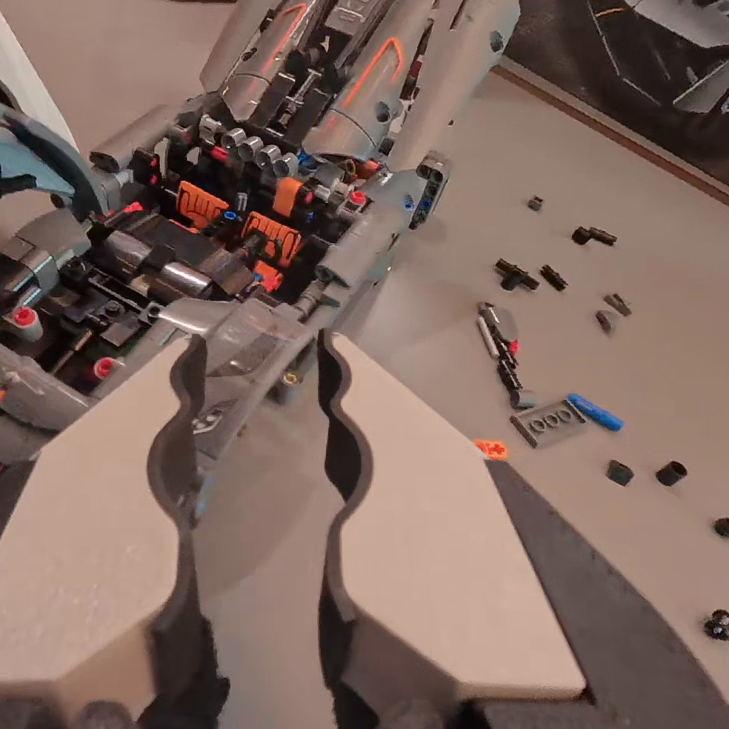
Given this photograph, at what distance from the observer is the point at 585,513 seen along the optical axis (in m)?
0.238

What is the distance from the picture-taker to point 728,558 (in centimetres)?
24.5

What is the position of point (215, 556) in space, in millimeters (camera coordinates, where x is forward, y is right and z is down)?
(177, -48, 60)

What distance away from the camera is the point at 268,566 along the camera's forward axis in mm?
181

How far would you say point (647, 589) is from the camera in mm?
224

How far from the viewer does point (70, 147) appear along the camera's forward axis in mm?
185

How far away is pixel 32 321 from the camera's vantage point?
0.168 m

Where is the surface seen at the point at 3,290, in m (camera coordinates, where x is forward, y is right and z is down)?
(0.166, -0.111, -0.023)

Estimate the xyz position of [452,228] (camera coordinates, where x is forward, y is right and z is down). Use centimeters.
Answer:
(34.9, 4.3, -7.4)

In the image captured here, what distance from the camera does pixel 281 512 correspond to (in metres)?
0.196

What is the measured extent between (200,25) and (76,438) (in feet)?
1.446

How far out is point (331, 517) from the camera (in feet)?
0.658

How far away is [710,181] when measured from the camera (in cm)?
49.3
